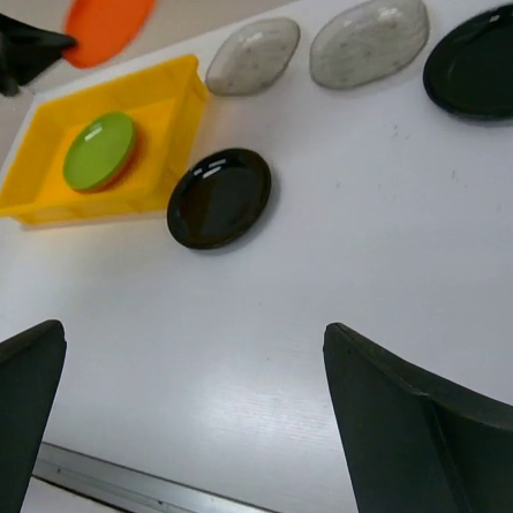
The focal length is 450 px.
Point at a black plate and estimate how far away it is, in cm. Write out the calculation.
Location: (218, 201)
Edge pixels: (174, 235), (265, 163)
Apparent size = √((265 − 174)² + (235 − 163)²) = 116 px
True size ≈ 14.6 cm
Distance = focal length × true size / apparent size = 450 × 14.6 / 116 = 56.6 cm
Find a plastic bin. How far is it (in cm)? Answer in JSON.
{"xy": [165, 97], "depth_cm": 74.1}
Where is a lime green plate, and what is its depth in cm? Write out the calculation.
Location: (98, 155)
Edge pixels: (68, 183), (132, 120)
Apparent size = √((132 − 68)² + (183 − 120)²) = 90 px
True size ≈ 14.9 cm
Distance = focal length × true size / apparent size = 450 × 14.9 / 90 = 74.5 cm
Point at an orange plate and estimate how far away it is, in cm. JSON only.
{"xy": [103, 25], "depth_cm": 48.1}
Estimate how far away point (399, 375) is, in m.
0.10
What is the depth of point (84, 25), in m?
0.50
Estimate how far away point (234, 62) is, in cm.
69.5
